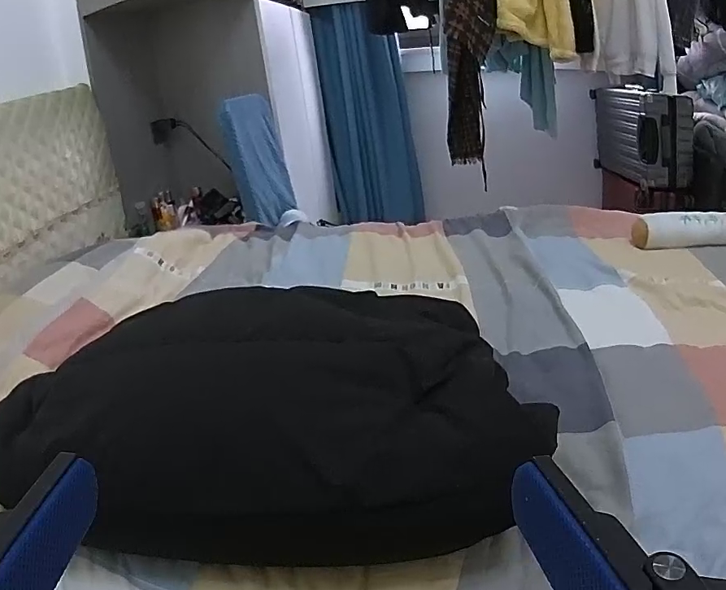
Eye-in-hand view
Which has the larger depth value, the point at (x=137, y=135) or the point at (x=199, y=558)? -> the point at (x=137, y=135)
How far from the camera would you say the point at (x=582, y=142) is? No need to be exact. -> 2.3 m
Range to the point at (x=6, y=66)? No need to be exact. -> 1.0 m
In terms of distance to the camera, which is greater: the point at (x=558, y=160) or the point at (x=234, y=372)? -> the point at (x=558, y=160)
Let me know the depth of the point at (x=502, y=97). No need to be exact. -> 2.3 m
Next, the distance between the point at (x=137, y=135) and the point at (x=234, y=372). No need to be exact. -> 1.4 m
